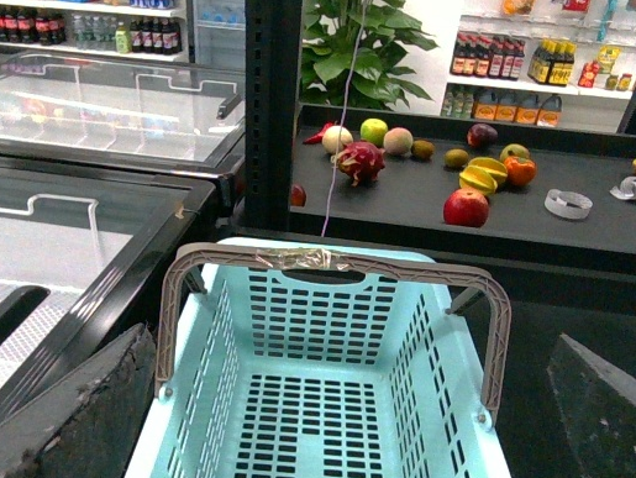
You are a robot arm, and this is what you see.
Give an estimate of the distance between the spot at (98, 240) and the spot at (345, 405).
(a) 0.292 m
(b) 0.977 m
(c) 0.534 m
(c) 0.534 m
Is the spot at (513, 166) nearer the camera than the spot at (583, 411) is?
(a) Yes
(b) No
(b) No
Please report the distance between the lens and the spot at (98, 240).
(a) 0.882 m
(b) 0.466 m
(a) 0.882 m
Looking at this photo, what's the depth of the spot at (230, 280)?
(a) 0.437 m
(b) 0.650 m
(b) 0.650 m
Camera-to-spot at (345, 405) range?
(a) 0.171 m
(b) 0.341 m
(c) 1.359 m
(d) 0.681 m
(d) 0.681 m
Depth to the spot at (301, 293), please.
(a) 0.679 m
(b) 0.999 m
(a) 0.679 m
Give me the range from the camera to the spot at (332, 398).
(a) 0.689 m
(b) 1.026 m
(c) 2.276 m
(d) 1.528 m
(a) 0.689 m
